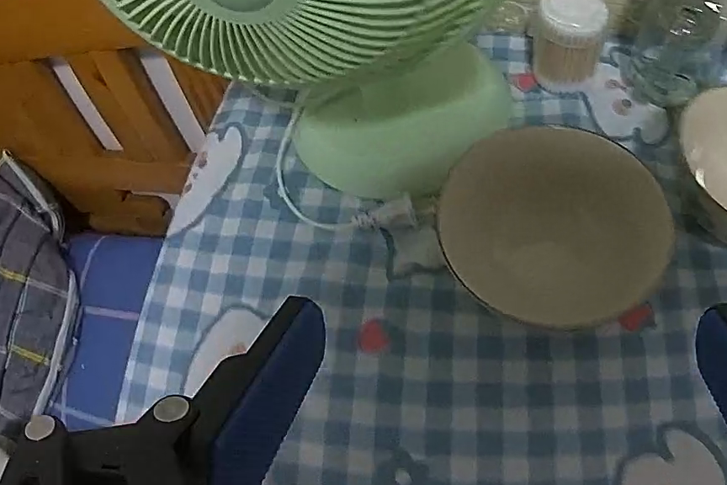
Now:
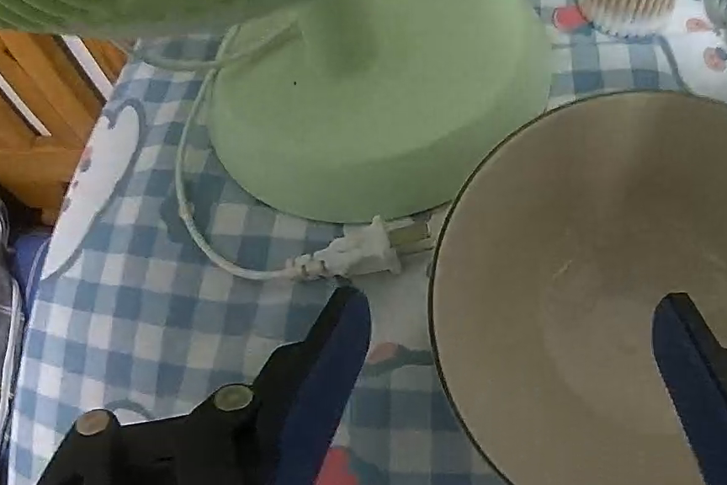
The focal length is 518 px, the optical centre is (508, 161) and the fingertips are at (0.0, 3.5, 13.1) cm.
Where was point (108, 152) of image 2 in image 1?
[219, 156]
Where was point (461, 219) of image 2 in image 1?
[446, 200]
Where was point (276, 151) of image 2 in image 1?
[340, 158]
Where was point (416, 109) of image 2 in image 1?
[428, 136]
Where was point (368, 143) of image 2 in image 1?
[399, 155]
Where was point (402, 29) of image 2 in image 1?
[420, 89]
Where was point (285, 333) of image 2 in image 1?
[349, 257]
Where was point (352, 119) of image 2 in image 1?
[388, 142]
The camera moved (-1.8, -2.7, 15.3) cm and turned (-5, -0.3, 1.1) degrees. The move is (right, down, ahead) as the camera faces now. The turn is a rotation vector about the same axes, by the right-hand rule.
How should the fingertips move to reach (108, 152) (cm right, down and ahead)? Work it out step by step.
In image 1: (219, 156)
Lens distortion: too large to triangulate
Depth by eye ≈ 21.0 cm
Right of the camera ≈ -20.8 cm
Down from the camera ≈ -0.4 cm
Offset = (right, down, depth) − fingertips = (-20.8, -0.4, 21.0) − (0.0, 3.5, 13.1) = (-20.8, -3.9, 7.9) cm
Would closing now pinch that exact spot? no
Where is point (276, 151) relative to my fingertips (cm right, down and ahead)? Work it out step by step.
In image 1: (340, 158)
Lens distortion: too large to triangulate
Depth by eye ≈ 20.0 cm
Right of the camera ≈ -9.7 cm
Down from the camera ≈ -0.4 cm
Offset = (right, down, depth) − fingertips = (-9.7, -0.4, 20.0) − (0.0, 3.5, 13.1) = (-9.7, -3.9, 6.9) cm
Would closing now pinch that exact spot? no
